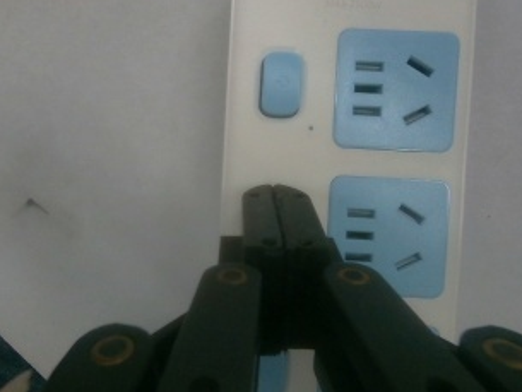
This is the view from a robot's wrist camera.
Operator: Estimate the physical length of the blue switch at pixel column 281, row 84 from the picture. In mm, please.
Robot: 18 millimetres, roughly.
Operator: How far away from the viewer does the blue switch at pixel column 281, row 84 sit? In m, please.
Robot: Roughly 0.106 metres.
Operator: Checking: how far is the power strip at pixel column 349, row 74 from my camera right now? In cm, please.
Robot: Roughly 10.6 centimetres.
